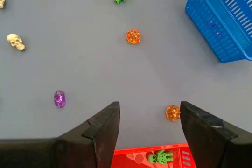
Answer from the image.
How much lateral travel brings the tool tip in line with the red tray at pixel x=152, y=157? Answer in a sentence. Answer: The sideways correction needed to align the end effector with the red tray at pixel x=152, y=157 is 11 millimetres to the right.
To center the gripper's aim on the red tray at pixel x=152, y=157, which vertical direction in the camera picture? Answer in a sentence. Answer: For the fingers to point right at the red tray at pixel x=152, y=157, the wrist-cam view says move down.
How far is the red tray at pixel x=152, y=157 in front of your fingers, counting only the gripper's forward direction? Answer in a sentence. Answer: Along where the gripper points, the separation between its tips and the red tray at pixel x=152, y=157 is 63 millimetres.
